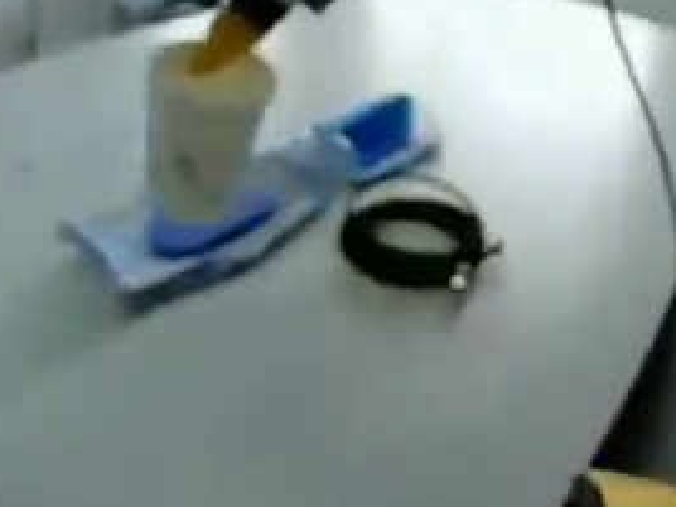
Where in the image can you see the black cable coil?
(412,238)

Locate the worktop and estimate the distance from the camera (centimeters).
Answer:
(268, 450), 25.1 centimeters

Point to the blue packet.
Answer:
(170, 238)

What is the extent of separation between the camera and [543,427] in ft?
0.86

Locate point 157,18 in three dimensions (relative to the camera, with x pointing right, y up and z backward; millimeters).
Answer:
(-938, 1274, -2580)

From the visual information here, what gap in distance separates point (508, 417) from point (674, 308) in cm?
17.8

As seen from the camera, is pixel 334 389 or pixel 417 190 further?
pixel 417 190

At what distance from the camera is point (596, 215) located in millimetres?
439

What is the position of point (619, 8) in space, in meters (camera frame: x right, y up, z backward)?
(1.253, 1.045, -1.932)

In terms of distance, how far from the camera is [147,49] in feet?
3.04

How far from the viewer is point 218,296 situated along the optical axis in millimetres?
347

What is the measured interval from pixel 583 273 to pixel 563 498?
0.19m

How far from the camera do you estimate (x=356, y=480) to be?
239 mm

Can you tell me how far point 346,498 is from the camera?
0.23 metres

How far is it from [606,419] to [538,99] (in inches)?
21.15

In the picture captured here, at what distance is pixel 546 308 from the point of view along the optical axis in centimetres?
34.0

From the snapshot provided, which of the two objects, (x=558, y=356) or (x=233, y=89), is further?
(x=558, y=356)

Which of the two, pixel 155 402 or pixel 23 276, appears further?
pixel 23 276

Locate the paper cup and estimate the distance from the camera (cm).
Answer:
[205, 129], 24.0 cm

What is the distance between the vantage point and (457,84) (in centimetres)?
72.2

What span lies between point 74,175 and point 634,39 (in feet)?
4.41
